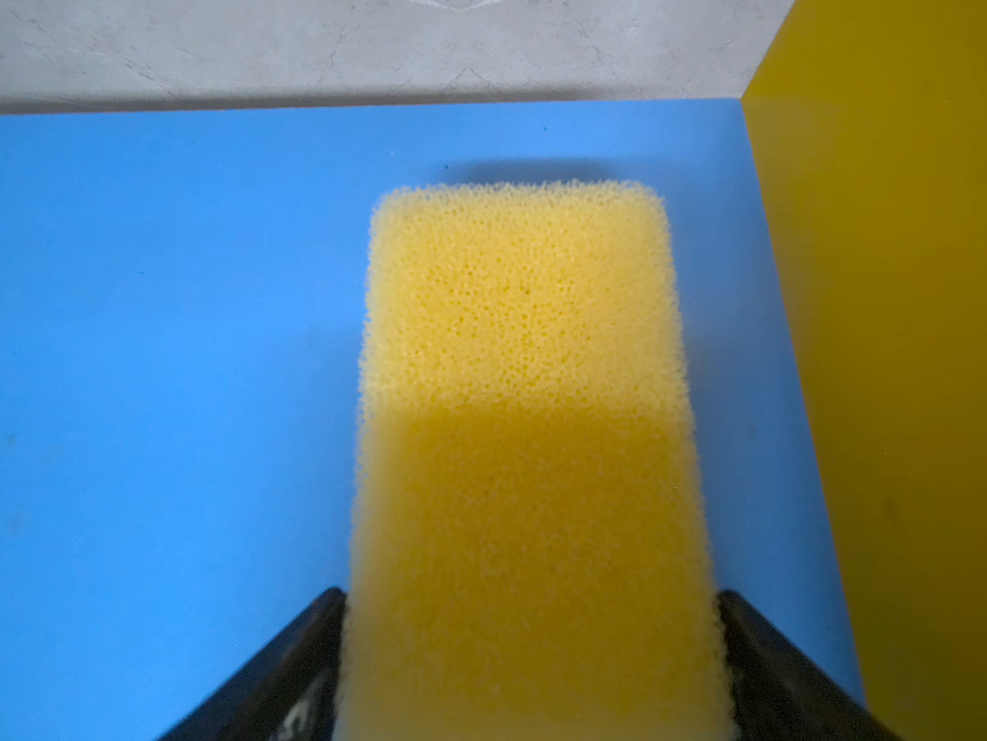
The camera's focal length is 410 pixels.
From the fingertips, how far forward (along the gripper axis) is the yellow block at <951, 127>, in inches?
About 0.9 in.
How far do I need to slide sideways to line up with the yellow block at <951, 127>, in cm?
About 7.4 cm right.
